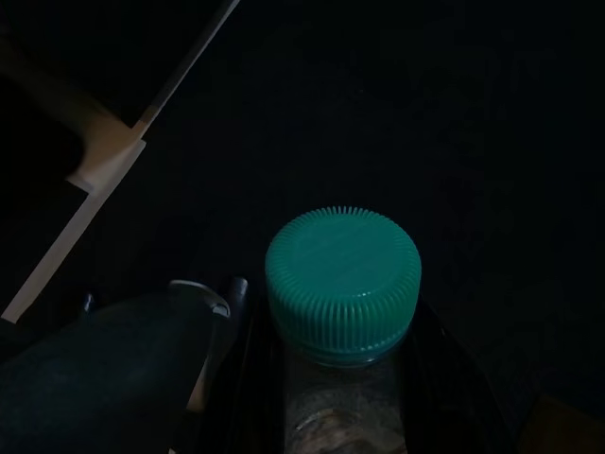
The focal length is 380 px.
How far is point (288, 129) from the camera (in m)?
0.604
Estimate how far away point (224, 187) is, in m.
0.594
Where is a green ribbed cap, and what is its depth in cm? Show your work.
Pixel: (343, 265)
Opposite edges: (267, 286), (419, 286)
Span in the image = 419 − 267 = 152 px
Physical span ≈ 2.7 cm
Depth = focal length × physical span ÷ span in the image = 380 × 2.7 ÷ 152 = 6.8 cm
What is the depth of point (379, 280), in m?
0.064
